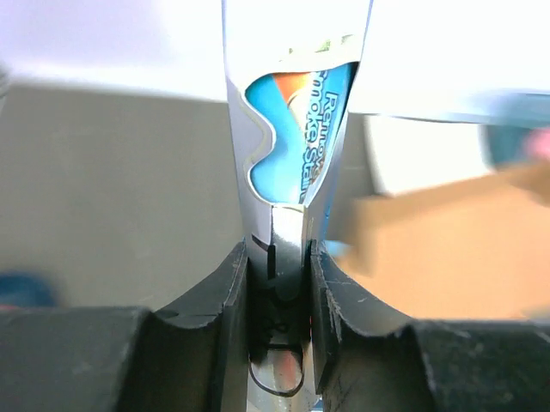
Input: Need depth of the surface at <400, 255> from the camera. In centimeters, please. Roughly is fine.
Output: Roughly 37 centimeters
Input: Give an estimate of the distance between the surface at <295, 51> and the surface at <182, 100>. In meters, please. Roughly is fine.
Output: Roughly 0.50 meters
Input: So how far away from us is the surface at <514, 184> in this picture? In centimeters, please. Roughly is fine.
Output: Roughly 40 centimeters
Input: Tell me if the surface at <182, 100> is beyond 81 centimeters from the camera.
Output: No
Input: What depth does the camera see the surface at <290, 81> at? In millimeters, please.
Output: Roughly 102 millimeters
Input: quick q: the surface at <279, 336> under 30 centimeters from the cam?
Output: Yes
